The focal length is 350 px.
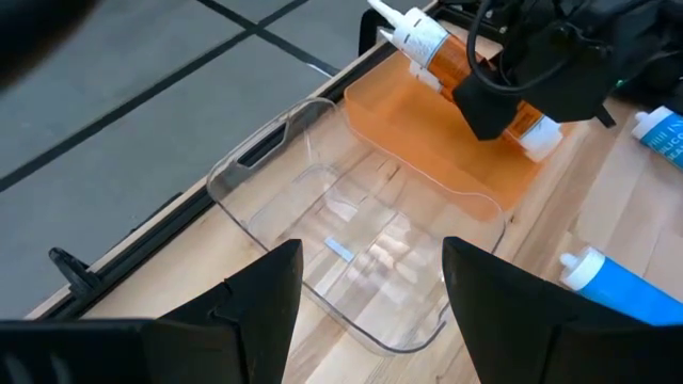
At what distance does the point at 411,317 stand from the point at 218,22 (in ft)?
7.839

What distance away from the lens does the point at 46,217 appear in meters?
1.459

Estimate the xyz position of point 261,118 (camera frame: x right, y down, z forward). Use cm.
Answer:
(-41.7, -38.8, 175.7)

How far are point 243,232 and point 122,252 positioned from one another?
13.7 cm

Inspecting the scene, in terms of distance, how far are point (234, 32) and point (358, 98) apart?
6.584 feet

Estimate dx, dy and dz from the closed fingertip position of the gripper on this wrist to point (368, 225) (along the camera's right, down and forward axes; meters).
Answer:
(0.020, 0.018, 0.317)

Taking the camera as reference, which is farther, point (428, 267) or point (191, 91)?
point (191, 91)

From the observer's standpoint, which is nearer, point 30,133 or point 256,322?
point 256,322

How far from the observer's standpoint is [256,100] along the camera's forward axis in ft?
6.006

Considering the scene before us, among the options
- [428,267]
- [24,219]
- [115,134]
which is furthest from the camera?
[115,134]

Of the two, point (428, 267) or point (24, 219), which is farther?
point (24, 219)

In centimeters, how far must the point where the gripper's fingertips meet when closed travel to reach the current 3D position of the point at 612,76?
22.1

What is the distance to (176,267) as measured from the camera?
0.398 metres

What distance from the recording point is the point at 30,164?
1606 millimetres

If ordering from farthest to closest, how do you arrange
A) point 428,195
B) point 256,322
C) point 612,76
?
point 428,195
point 612,76
point 256,322

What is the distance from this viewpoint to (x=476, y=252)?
92 millimetres

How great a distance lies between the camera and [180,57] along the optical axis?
6.640 feet

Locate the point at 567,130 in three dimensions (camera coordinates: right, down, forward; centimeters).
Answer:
(33.2, -9.6, 50.9)

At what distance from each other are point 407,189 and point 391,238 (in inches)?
2.96

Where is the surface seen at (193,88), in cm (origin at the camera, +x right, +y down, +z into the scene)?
(-82.2, -58.7, 188.0)

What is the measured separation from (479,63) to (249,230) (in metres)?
0.316

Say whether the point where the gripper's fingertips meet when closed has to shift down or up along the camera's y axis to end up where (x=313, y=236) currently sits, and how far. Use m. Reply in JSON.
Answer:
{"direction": "down", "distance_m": 0.031}

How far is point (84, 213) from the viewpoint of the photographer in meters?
1.464

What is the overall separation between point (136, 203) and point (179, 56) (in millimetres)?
1015

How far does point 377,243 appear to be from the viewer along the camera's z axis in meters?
0.413

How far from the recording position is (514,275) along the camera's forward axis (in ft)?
0.252

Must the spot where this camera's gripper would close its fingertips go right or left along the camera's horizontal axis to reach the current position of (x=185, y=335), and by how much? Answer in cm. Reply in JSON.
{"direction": "left", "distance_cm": 3.0}
